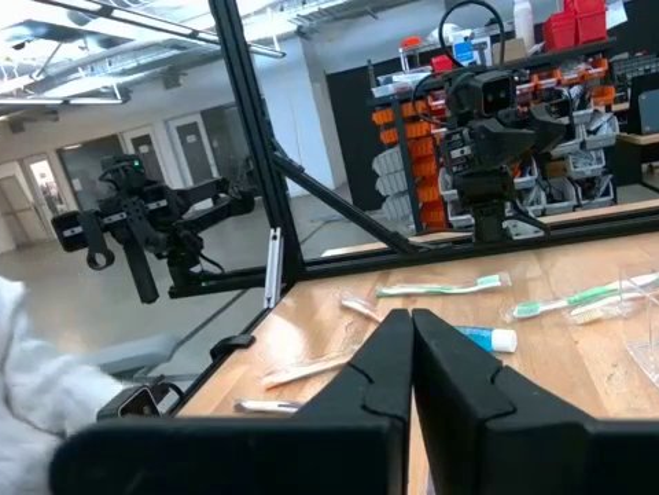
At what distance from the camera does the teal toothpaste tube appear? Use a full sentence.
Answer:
The teal toothpaste tube sits 18.3 inches from the camera.
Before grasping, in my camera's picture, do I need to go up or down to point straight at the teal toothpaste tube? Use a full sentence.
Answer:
To point straight at the teal toothpaste tube, the robot's hand shifts in its camera picture down.
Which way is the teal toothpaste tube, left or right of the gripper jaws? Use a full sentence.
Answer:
The side of the gripper that the teal toothpaste tube is on is the right.
